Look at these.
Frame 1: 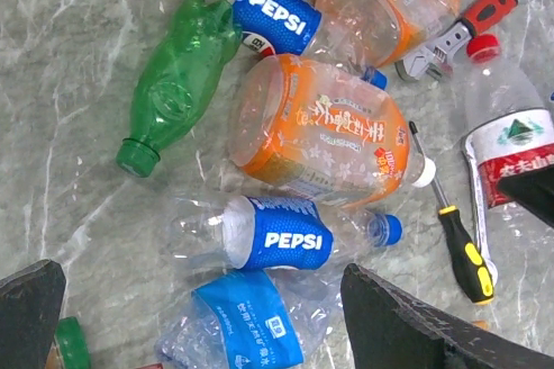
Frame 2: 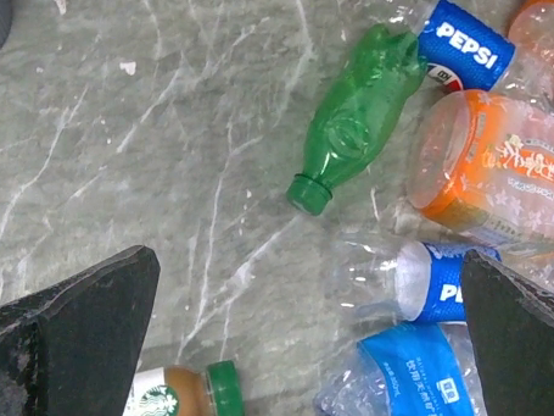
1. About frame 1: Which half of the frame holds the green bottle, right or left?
left
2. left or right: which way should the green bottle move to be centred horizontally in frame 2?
left
